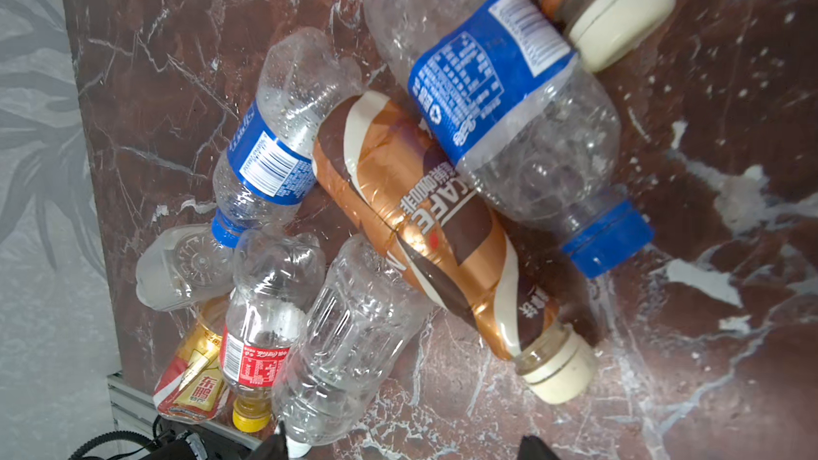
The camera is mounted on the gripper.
Q1. Does the dark blue label at (506,50) have a width larger than 7.3 cm?
A1. no

Q2. what depth is the dark blue label at (506,50) at
Report lengths in cm. Roughly is fine. Reply in plain English.
A2. About 13 cm.

